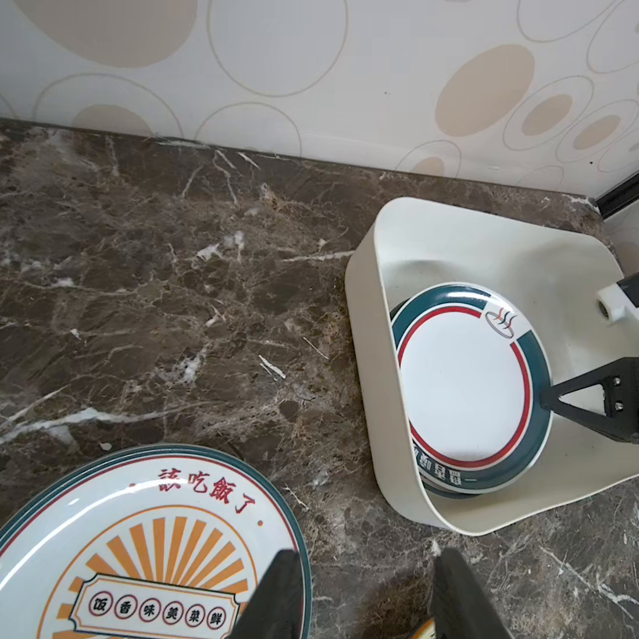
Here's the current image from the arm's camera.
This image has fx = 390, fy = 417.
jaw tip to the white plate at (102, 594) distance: 8 in
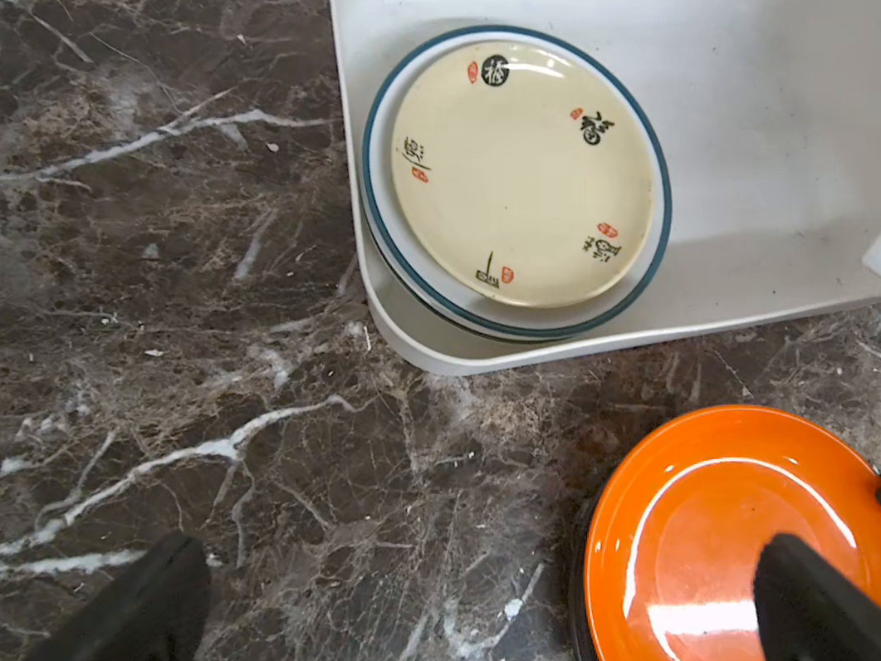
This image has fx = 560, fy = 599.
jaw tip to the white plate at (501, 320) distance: 7 in
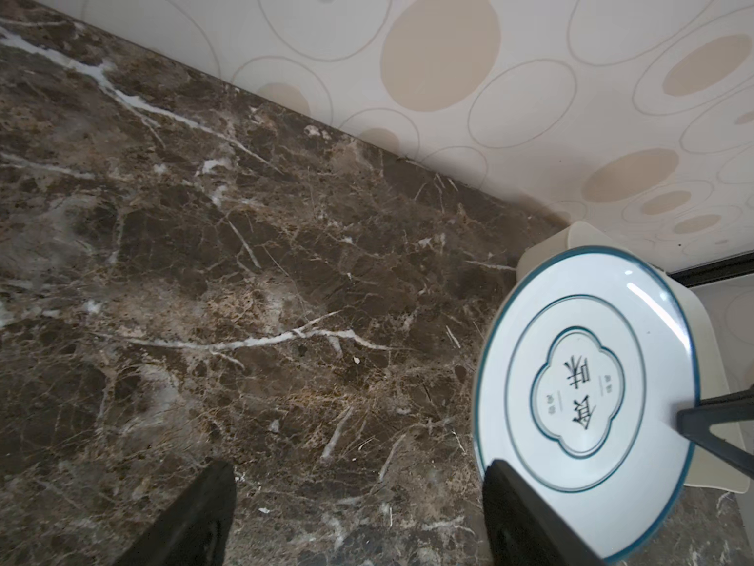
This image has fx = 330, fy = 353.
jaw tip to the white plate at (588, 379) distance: 8 in
